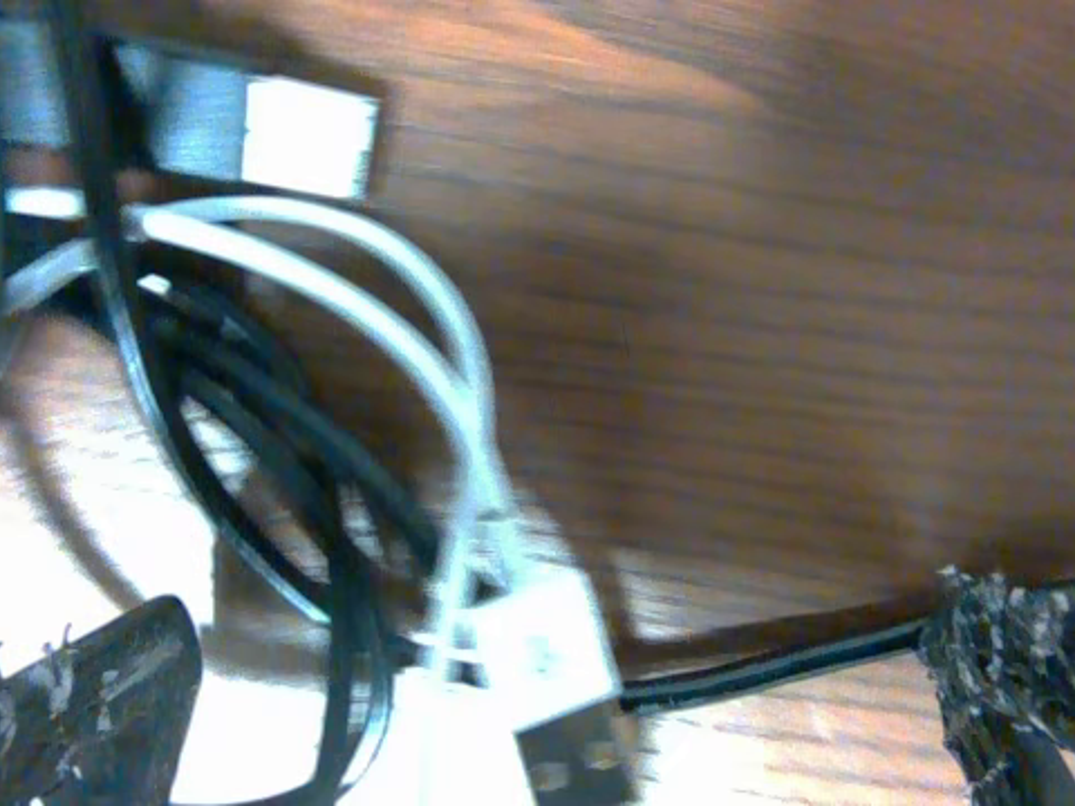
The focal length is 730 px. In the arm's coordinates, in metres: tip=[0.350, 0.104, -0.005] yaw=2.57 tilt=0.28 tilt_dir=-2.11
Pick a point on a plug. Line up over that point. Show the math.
Plug: at (540, 639)
Spot straight below the gripper: (540, 660)
Offset right in the picture ≈ 0.000 m
Offset up in the picture ≈ 0.002 m
Picture right, in the arm's axes = (cos(yaw), sin(yaw)) = (cos(2.57), sin(2.57)) = (-0.841, 0.541)
Picture up, in the arm's axes = (-sin(yaw), cos(yaw)) = (-0.541, -0.841)
Move = offset right × picture right + offset up × picture up = 0.000 × (-0.841, 0.541) + 0.002 × (-0.541, -0.841) = (-0.001, -0.002) m
Target = tip + move = (0.350, 0.104) + (-0.001, -0.002) = (0.349, 0.102) m
Distance to move = √((-0.001)² + (-0.002)²) = 0.002 m
Lined up to begin with (within 0.02 m)? 0.002 < 0.02, so yes
